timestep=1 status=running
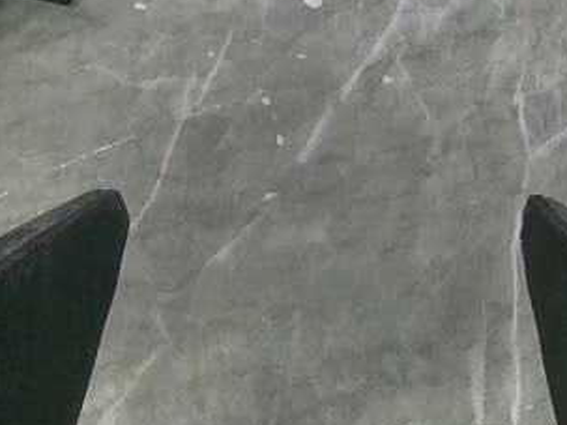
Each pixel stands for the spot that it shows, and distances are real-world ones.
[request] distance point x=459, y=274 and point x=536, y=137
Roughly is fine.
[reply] roughly 0.06 m
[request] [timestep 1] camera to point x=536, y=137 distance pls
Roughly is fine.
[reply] roughly 0.26 m
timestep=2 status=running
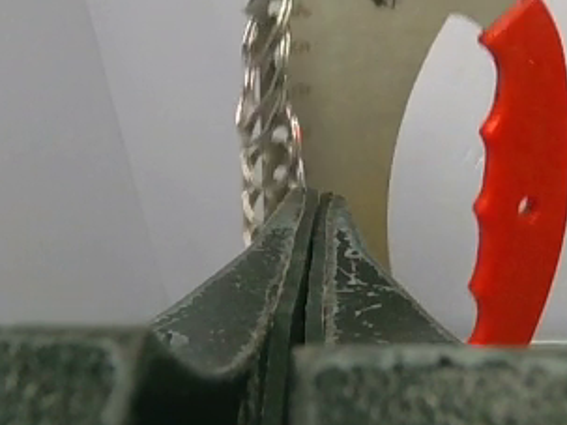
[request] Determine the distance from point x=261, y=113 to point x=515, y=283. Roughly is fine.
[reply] roughly 0.09 m
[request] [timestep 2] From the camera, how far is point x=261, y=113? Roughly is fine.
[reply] roughly 0.17 m
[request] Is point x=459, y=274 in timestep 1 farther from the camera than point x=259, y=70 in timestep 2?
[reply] yep
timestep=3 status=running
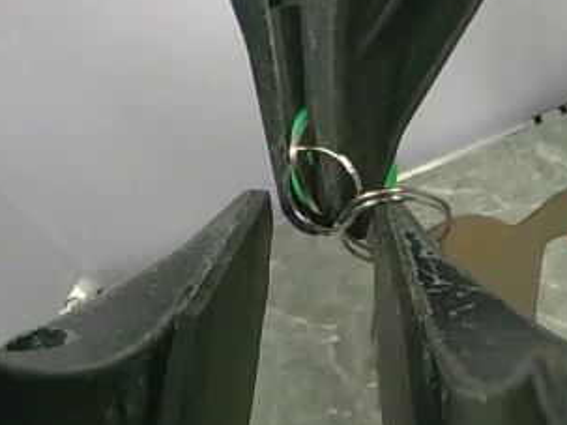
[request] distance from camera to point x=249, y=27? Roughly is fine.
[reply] roughly 0.15 m
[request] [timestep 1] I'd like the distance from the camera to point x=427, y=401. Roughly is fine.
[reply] roughly 0.23 m
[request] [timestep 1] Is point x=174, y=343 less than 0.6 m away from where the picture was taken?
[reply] yep
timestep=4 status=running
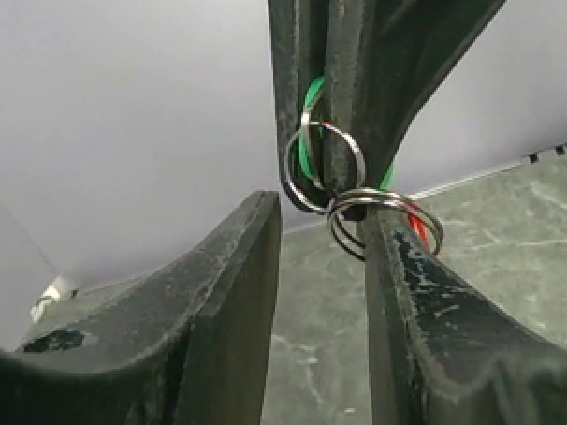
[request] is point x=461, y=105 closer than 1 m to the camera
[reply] yep
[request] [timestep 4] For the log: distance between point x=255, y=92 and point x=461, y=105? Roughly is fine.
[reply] roughly 0.23 m
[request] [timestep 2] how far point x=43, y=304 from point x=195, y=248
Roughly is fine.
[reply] roughly 0.20 m
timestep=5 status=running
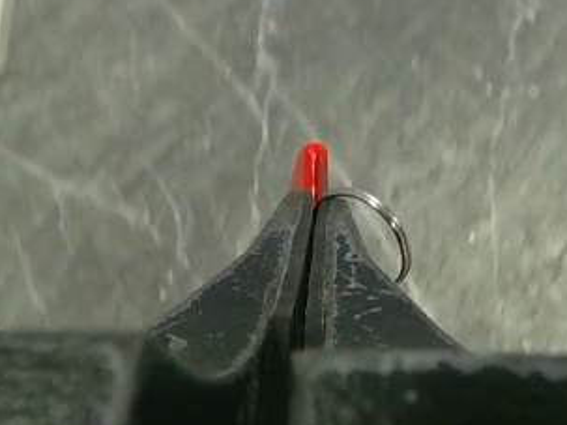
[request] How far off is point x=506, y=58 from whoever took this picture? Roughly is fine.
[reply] roughly 0.50 m
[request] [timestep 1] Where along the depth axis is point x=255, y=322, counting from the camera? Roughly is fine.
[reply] roughly 0.24 m
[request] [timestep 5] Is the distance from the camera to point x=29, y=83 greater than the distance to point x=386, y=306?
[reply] yep
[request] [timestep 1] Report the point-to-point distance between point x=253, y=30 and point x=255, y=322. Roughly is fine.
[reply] roughly 0.11 m
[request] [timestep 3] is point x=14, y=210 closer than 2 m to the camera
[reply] yep
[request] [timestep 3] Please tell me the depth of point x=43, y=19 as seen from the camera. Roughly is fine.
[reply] roughly 0.79 m
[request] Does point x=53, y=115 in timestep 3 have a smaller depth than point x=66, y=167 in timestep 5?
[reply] nope
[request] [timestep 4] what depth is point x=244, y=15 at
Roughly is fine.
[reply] roughly 0.76 m
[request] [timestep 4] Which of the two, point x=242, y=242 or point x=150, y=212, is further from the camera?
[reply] point x=150, y=212
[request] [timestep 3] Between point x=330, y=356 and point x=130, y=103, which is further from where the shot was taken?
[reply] point x=130, y=103
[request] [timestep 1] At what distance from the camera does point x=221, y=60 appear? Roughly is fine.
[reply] roughly 0.27 m
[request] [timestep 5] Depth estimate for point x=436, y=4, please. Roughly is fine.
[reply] roughly 0.53 m
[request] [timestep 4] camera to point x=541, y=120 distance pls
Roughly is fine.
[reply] roughly 0.79 m
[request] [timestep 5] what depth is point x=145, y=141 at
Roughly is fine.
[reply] roughly 0.46 m
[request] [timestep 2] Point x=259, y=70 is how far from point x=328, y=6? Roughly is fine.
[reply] roughly 0.02 m
